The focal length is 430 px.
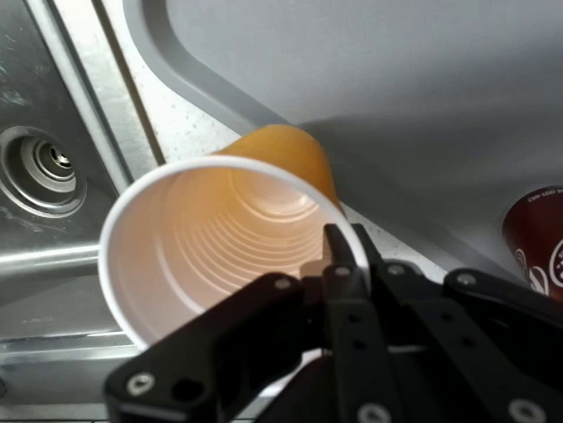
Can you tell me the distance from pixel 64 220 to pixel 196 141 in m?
0.308

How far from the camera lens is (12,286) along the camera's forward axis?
1.699 ft

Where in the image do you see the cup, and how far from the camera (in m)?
(239, 217), 0.240 m

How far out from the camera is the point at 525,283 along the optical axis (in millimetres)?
314

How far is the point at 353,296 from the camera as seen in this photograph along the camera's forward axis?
11.2 cm

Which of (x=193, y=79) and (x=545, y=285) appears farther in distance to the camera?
(x=193, y=79)

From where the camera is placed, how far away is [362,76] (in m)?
0.255

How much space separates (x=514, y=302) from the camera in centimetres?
11.3

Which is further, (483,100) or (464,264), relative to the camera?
(464,264)

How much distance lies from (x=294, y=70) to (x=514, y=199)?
166 mm

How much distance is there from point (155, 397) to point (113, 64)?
241 millimetres

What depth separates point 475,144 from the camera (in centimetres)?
26.8

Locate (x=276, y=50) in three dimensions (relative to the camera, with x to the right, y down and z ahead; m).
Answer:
(-0.003, -0.095, 0.252)

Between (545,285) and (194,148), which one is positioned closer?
(545,285)

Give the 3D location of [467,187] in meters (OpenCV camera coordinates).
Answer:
(0.122, -0.016, 0.284)

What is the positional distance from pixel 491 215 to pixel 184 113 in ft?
0.712

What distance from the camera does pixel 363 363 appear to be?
0.274 ft

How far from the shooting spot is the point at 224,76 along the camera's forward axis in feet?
0.864
